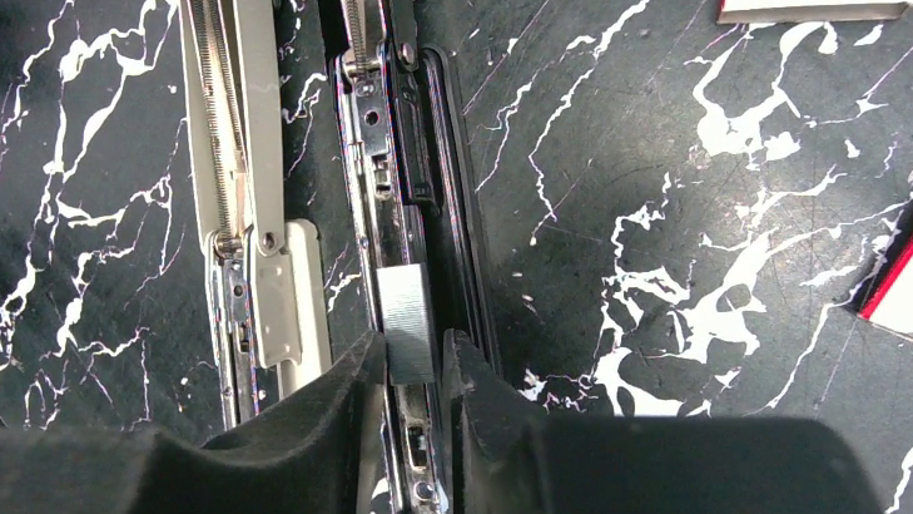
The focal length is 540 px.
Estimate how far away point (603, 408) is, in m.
0.166
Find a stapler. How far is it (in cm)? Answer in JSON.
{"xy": [392, 136], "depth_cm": 14.6}
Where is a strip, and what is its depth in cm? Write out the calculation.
Pixel: (408, 316)
Edges: (399, 266), (414, 384)
Apparent span = √((414 − 399)² + (384 − 266)²) = 119 px
True span ≈ 3.3 cm
Distance from the camera = focal length × true span ÷ apparent span = 540 × 3.3 ÷ 119 = 15.0 cm
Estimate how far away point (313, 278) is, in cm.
19.2
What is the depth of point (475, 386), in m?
0.101
